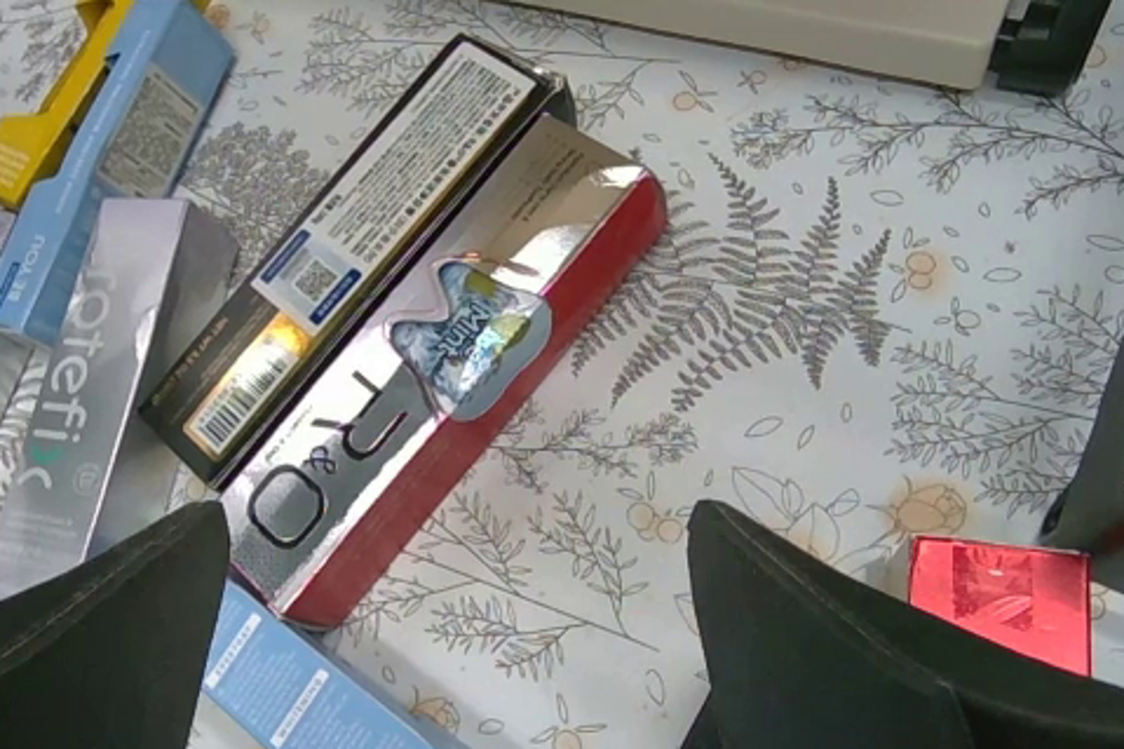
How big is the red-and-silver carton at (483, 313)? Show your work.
Real size ≈ 18.5 cm
Endpoints: (253, 589), (617, 153)
Size in the image = sqrt((617 - 253)^2 + (589 - 153)^2) = 568 px
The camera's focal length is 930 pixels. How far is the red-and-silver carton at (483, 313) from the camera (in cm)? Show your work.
Depth = focal length * real size / size in the image = 930 * 18.5 / 568 = 30.3 cm
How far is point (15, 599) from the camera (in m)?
0.101
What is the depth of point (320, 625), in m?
0.314
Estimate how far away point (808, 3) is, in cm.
31.6
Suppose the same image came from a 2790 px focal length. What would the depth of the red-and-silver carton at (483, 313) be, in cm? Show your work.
Depth = focal length * real size / size in the image = 2790 * 18.5 / 568 = 90.9 cm
